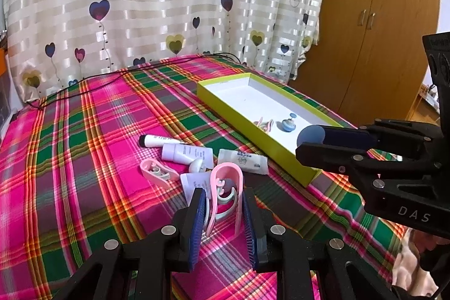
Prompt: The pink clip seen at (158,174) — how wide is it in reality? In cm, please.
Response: 2.6 centimetres

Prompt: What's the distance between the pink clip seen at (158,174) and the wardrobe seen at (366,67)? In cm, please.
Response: 111.4 centimetres

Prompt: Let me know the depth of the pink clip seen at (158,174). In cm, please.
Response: 22.2 centimetres

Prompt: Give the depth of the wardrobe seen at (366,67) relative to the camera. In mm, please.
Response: 783 millimetres

